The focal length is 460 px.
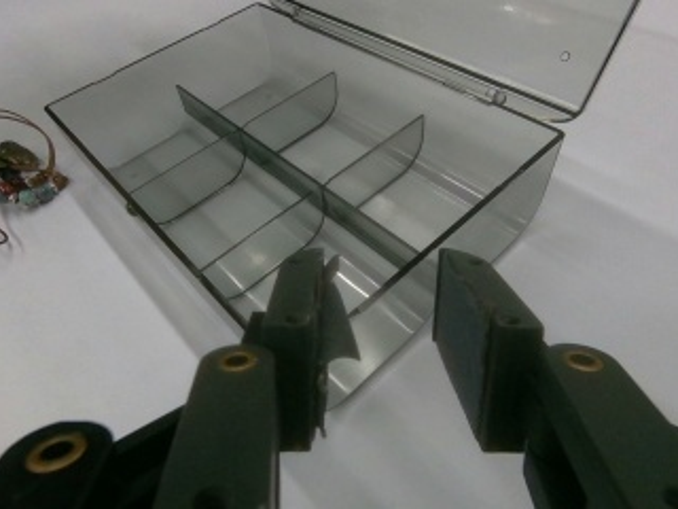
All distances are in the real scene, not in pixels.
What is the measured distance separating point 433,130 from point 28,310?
19.2 centimetres

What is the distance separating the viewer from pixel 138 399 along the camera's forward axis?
0.163 meters

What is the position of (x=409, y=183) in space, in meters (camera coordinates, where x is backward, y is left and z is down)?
(-0.211, -0.032, -0.033)

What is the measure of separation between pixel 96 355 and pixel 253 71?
177mm

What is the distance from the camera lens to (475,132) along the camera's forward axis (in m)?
0.189

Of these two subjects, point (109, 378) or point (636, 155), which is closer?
point (109, 378)

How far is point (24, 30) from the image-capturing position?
370mm

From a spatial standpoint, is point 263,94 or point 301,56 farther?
point 263,94

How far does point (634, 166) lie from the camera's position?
206mm

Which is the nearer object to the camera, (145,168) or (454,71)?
(454,71)

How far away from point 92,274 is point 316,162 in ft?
0.377

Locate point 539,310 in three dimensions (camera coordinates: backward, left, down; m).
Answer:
(-0.167, -0.073, 0.020)

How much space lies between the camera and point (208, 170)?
21.1cm

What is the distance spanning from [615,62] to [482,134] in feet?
0.446

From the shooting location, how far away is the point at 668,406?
14.2 cm

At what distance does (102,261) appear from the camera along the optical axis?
0.675 ft

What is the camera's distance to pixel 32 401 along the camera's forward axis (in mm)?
166

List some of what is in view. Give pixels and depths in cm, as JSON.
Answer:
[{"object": "box", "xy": [240, 181], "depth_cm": 22.4}]
